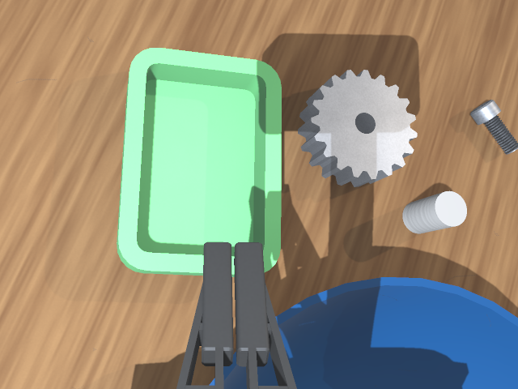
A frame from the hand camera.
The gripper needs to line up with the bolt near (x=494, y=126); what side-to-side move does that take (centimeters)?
It comes to 13.5 centimeters right.
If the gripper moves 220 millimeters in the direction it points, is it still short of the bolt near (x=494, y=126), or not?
No.
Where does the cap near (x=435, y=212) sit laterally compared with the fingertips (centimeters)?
Something like 9.0 centimeters right.
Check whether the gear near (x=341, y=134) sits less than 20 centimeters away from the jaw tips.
Yes.
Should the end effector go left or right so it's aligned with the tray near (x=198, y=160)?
Left, no doubt.
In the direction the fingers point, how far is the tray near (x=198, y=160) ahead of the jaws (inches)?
About 3.6 inches along the axis.
